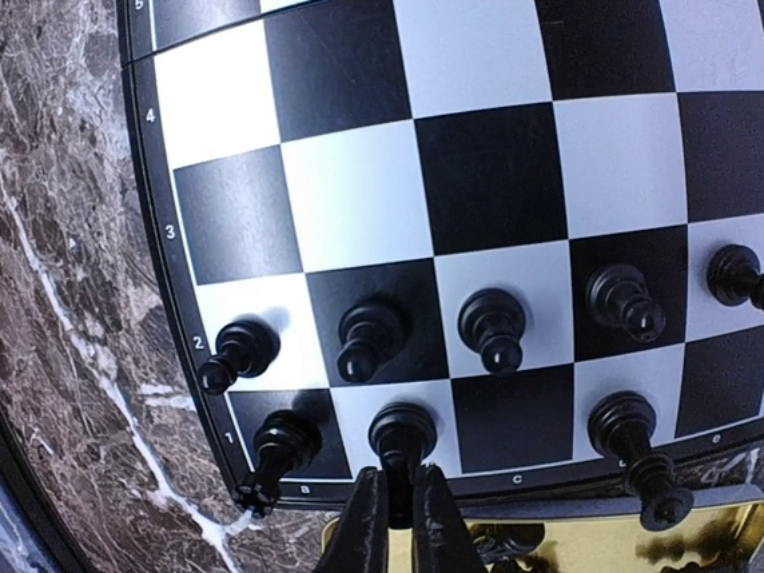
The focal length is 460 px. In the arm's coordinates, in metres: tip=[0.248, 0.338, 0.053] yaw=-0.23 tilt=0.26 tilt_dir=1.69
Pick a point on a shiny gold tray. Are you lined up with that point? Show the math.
Shiny gold tray: pixel (570, 549)
Spot straight below the gripper: (399, 485)
Offset right in the image ≈ 0.061 m
Offset up in the image ≈ -0.068 m
Image right, in the arm's axes = (cos(yaw), sin(yaw)) = (cos(-0.23), sin(-0.23)) = (0.974, -0.228)
Image up, in the arm's axes = (-sin(yaw), cos(yaw)) = (0.228, 0.974)
Move = offset right × image right + offset up × image up = 0.061 × (0.974, -0.228) + (-0.068) × (0.228, 0.974) = (0.044, -0.080) m
New position = tip + move = (0.248, 0.338) + (0.044, -0.080) = (0.292, 0.258) m
Length of the move = √(0.044² + (-0.080)²) = 0.091 m
Lined up (within 0.02 m)? 0.091 ≥ 0.02, so no
